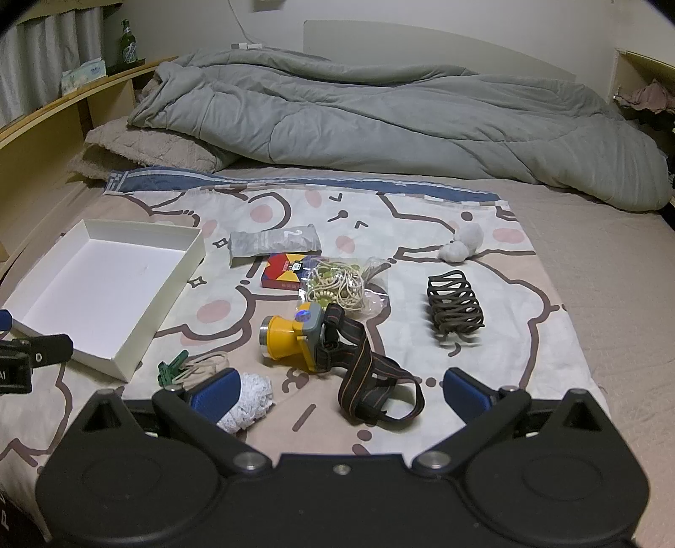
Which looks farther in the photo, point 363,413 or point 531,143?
point 531,143

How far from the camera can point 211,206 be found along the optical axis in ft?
1.879

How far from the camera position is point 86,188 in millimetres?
657

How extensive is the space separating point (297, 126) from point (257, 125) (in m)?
0.102

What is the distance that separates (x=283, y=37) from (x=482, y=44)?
0.777 m

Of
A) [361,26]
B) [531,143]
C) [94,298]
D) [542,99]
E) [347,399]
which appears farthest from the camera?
[361,26]

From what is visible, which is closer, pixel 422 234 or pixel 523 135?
pixel 422 234

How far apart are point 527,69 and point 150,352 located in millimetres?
1487

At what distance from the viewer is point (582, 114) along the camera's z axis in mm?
783

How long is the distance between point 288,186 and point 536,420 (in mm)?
580

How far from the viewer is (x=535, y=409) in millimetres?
76

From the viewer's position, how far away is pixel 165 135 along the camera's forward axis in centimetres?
63.3

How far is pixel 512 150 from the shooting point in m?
0.692

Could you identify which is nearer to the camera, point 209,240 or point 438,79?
point 209,240

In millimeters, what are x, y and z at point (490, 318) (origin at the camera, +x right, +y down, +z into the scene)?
(199, 34, 397)

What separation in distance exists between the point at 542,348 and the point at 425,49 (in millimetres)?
1128

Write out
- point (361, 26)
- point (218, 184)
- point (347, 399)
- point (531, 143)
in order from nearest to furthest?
point (347, 399) → point (218, 184) → point (531, 143) → point (361, 26)

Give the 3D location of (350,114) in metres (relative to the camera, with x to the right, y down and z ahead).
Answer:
(0.016, -0.460, 0.720)

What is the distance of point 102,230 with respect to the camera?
0.485 metres

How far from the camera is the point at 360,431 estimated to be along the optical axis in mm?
292

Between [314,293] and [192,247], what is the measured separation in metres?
0.216

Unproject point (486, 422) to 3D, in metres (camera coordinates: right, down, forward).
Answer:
(0.036, 0.032, 0.069)

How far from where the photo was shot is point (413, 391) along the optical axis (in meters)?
0.321
